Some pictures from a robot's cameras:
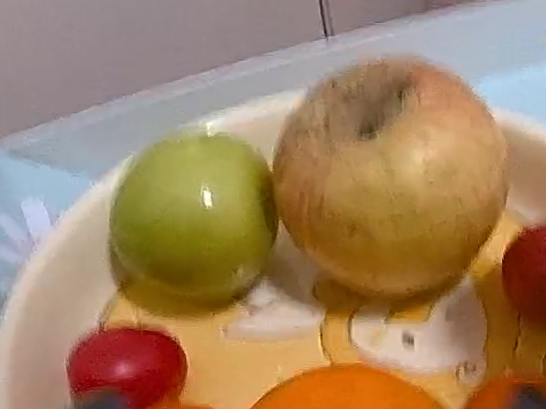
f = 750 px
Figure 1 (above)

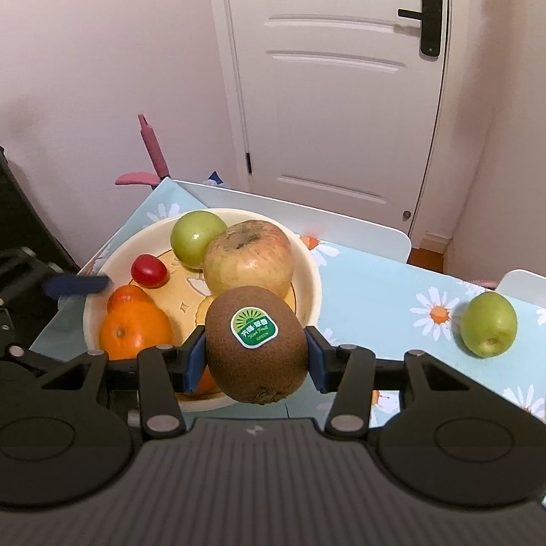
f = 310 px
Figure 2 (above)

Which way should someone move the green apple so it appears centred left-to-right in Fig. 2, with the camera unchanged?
Left
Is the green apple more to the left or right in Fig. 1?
Left
